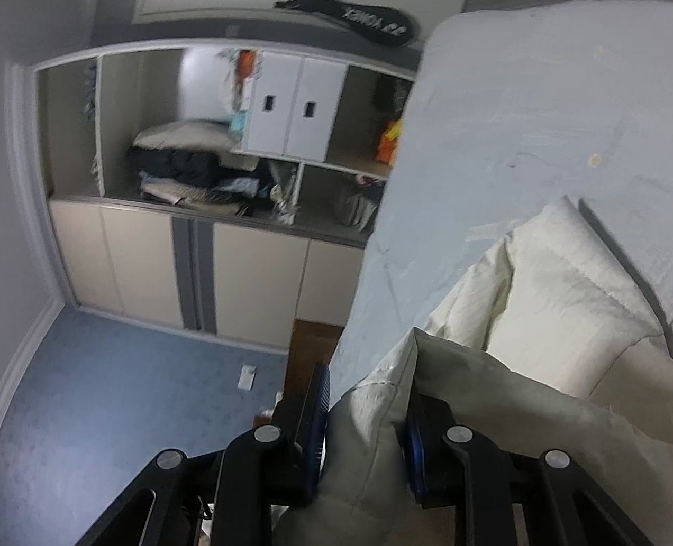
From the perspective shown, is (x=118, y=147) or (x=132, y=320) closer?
(x=118, y=147)

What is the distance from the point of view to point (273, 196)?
1.652 m

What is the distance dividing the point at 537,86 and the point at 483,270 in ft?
0.758

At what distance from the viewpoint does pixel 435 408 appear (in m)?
0.088

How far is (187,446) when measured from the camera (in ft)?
4.887

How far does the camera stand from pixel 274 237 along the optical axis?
162.1 centimetres

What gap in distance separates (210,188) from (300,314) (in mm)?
884

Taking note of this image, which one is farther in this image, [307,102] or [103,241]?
[103,241]

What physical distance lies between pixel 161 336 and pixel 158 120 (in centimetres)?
143.2

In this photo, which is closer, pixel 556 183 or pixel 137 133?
pixel 556 183

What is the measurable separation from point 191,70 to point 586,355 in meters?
2.107

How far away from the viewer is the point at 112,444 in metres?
1.362

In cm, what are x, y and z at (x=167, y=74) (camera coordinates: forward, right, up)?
(151.1, -104.4, 120.8)

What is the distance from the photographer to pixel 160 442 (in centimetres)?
146.2

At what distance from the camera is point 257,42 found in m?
1.083

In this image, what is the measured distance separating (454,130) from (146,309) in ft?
7.000

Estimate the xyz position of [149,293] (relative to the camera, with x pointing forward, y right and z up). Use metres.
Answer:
(1.856, -1.215, -0.112)

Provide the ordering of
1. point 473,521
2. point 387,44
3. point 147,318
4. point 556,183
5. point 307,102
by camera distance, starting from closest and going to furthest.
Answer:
point 473,521
point 556,183
point 307,102
point 387,44
point 147,318

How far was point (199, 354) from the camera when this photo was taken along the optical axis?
1.973 metres

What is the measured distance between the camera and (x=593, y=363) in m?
0.129

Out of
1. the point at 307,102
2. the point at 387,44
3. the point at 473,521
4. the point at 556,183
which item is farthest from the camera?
the point at 387,44

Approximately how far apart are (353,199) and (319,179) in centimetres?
22.6

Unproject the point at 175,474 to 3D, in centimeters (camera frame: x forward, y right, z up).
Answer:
(5.9, -4.0, -4.7)
